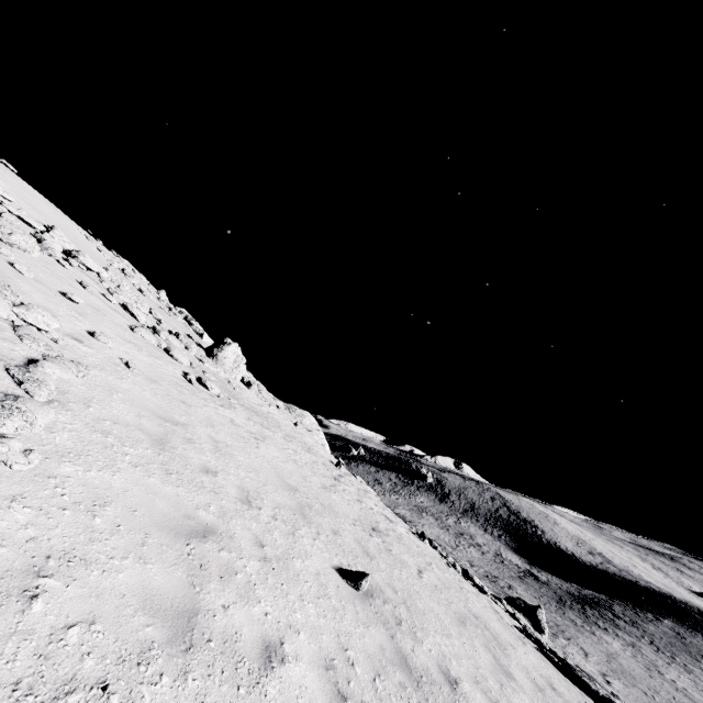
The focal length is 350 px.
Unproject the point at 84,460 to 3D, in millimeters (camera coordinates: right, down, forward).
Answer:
(-3760, 1536, 4941)

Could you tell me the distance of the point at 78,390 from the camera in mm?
6676

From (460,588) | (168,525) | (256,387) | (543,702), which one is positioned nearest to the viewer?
(168,525)

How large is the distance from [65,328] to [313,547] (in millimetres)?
8257

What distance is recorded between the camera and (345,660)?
504cm

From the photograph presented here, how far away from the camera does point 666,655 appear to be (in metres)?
37.5

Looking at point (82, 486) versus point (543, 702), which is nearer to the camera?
point (82, 486)

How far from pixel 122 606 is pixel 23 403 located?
3.24 metres

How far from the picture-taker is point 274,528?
7.42 metres

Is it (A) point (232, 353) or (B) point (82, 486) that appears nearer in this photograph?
(B) point (82, 486)

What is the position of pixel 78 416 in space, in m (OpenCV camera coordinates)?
(-4.56, 1.09, 5.87)

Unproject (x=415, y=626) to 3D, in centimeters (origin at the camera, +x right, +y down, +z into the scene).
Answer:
(138, 592, 756)

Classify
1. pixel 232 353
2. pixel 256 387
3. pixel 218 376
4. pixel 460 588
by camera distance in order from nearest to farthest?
pixel 460 588 < pixel 218 376 < pixel 232 353 < pixel 256 387

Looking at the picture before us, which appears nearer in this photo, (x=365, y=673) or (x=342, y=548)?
(x=365, y=673)

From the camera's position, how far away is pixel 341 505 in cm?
1327

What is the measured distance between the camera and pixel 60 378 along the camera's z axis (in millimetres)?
6582

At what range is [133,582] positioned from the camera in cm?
377

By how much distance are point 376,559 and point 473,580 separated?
33.7 ft

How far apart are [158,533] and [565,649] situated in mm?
35422

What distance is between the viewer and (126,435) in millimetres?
6496

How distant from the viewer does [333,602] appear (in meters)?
6.26

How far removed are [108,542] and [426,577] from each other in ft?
34.8

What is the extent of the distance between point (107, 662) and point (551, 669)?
42.6 ft
